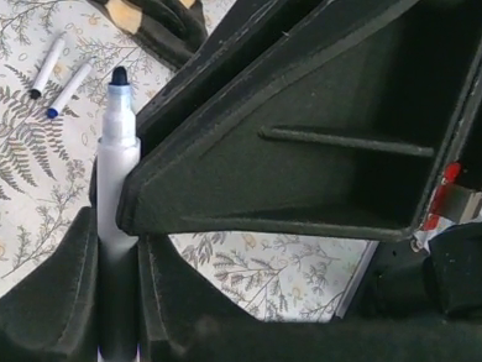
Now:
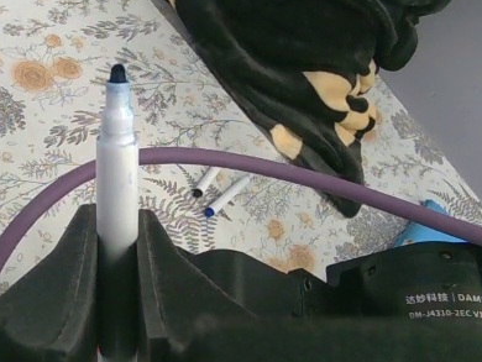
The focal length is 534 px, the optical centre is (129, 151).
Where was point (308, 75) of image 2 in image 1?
out of view
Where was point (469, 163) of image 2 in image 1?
hidden
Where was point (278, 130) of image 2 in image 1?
[114, 3]
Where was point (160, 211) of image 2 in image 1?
out of view
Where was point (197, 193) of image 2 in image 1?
[34, 94]
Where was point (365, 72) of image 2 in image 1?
out of view
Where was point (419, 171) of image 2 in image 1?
hidden
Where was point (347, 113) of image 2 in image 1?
out of view
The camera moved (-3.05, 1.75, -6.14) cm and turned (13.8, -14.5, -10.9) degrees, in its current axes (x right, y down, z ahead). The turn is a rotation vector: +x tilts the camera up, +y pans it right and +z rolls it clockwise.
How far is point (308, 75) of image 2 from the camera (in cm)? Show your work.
Same point in image 1: out of view, so can't triangulate
Depth ≈ 60.9 cm
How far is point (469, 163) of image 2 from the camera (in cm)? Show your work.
Same point in image 1: hidden, so can't triangulate
Depth ≈ 74.3 cm
